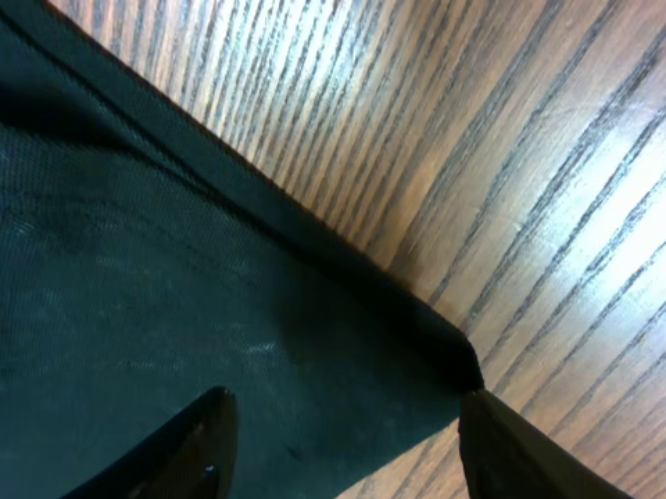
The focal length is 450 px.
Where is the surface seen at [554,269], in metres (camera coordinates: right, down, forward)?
(0.054, 0.005, 0.108)

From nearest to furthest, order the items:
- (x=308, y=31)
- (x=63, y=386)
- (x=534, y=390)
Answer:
(x=308, y=31) < (x=534, y=390) < (x=63, y=386)

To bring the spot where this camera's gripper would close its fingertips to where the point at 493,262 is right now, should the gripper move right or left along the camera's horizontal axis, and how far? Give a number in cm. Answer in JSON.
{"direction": "right", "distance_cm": 3.7}

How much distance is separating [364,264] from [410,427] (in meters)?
0.06

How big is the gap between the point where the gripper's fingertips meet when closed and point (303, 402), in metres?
0.05

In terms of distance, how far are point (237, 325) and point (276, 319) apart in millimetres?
12

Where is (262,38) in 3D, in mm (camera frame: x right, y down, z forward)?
(-15, -44, 94)

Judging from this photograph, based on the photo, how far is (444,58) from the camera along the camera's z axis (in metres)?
0.09

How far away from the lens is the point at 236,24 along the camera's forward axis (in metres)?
0.09

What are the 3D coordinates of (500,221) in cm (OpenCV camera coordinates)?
(3.9, -0.7, 10.5)

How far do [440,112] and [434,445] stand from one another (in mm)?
104

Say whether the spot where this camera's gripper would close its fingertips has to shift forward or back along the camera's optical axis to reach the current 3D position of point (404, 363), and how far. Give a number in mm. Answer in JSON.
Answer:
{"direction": "forward", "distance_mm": 30}

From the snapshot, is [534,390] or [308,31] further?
[534,390]

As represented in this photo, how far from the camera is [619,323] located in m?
0.11

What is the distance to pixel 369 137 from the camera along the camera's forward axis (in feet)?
0.33

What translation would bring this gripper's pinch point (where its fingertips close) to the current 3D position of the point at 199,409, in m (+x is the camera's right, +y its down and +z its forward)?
(-0.027, -0.006, -0.014)

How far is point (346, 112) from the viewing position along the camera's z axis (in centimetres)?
9.9

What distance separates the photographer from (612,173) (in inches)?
3.76

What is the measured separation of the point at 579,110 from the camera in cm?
9.1

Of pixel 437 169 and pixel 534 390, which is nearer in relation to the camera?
pixel 437 169

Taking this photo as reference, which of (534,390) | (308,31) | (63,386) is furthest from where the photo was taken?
(63,386)

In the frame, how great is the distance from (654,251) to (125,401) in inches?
6.29

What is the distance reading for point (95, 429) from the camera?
0.526 ft

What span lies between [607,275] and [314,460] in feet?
0.35

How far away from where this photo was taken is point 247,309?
0.12m

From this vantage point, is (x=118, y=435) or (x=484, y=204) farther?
(x=118, y=435)
